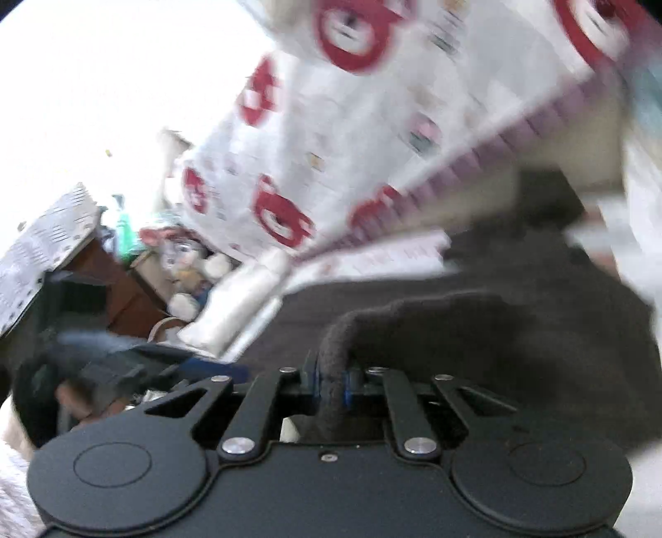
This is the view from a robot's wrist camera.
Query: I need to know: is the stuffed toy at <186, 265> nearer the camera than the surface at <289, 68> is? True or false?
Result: False
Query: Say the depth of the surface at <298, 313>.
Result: 27.3 in
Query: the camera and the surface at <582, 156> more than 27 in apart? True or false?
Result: False
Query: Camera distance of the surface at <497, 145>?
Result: 16.9 in
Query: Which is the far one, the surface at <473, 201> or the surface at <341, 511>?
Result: The surface at <473, 201>
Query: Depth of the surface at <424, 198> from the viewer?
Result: 23.9 in
